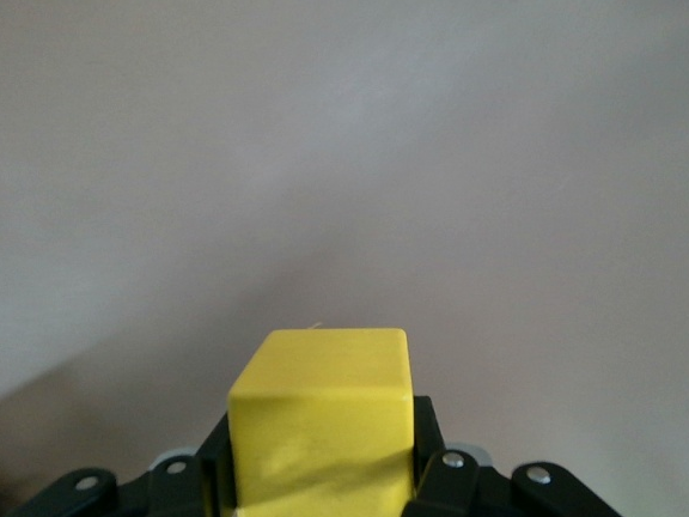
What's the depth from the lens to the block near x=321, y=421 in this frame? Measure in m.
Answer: 0.123m.
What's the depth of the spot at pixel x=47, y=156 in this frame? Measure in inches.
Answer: 18.5in.
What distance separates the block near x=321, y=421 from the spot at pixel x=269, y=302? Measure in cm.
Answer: 38.9cm.
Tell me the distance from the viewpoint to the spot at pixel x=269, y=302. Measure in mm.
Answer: 505mm.
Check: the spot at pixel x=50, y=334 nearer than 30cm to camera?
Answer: No.
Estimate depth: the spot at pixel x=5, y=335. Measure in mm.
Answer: 510mm.
